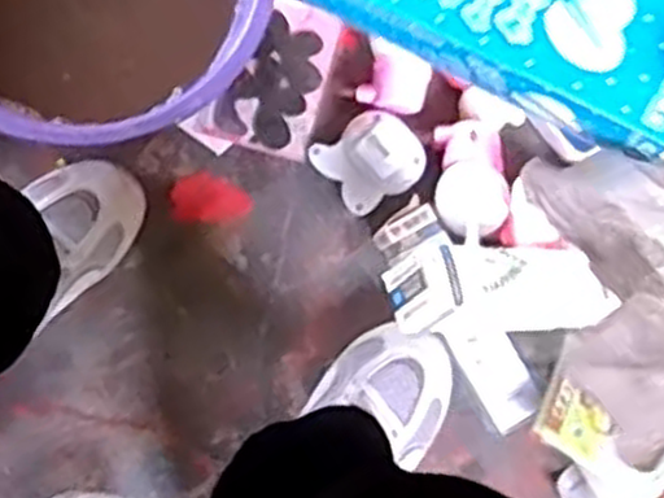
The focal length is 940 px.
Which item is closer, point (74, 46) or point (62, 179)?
point (62, 179)

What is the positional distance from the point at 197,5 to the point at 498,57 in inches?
23.74

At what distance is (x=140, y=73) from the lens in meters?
0.865

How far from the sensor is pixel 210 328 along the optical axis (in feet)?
2.550

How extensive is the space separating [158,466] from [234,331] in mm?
123

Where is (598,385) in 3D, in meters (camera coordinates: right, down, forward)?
(0.089, 0.046, 0.335)

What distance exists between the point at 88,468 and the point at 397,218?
318 mm

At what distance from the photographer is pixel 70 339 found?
2.485 feet

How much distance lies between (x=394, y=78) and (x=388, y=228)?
0.420 feet

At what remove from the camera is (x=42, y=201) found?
0.726 m

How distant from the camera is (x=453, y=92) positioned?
0.805 metres

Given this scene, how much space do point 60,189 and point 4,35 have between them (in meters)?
0.192

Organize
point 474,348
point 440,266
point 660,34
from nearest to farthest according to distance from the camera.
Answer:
point 660,34
point 440,266
point 474,348

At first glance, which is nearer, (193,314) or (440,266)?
(440,266)

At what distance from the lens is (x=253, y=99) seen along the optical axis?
2.618ft

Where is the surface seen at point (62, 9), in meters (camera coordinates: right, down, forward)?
(-0.243, -0.216, 0.817)

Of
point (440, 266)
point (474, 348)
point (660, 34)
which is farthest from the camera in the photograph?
point (474, 348)

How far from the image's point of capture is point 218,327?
77.8cm

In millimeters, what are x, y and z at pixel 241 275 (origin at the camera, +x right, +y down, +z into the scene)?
(-76, 22, 780)

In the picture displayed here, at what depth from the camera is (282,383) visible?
30.55 inches

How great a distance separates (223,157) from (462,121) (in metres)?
0.202

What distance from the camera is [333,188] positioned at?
2.618 ft

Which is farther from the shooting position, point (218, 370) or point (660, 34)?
point (218, 370)
